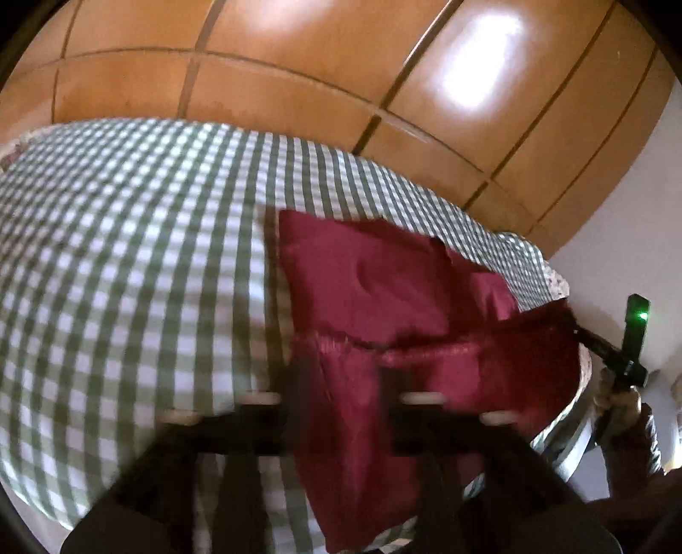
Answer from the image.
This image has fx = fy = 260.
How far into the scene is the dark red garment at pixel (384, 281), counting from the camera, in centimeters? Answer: I'd estimate 29.8 cm.
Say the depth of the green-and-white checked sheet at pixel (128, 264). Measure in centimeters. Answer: It's about 17.9 cm away.
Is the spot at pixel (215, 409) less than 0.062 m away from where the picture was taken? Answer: no
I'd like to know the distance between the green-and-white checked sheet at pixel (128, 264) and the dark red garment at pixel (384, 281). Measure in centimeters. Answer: It comes to 27.3 cm.
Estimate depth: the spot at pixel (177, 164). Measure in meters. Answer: Roughly 0.280 m from the viewpoint.
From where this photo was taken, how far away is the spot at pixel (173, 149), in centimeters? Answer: The spot at pixel (173, 149) sits about 29.1 cm away.
